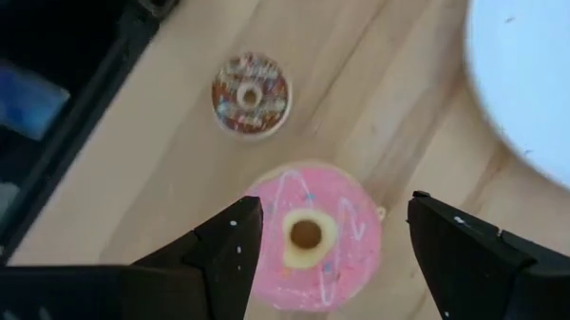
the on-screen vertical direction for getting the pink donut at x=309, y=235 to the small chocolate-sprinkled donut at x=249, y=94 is up
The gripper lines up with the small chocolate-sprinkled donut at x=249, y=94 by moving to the left.
